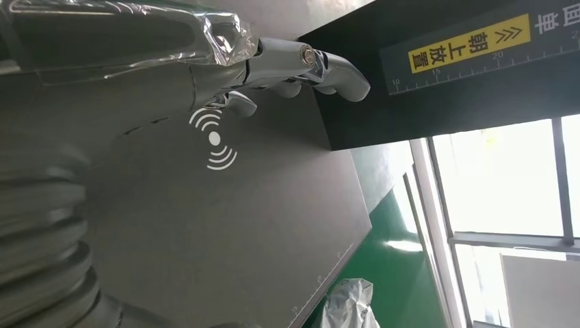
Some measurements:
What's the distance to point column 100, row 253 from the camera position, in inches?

It's roughly 6 inches from the lens.

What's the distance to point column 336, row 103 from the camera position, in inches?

It's roughly 14 inches from the lens.

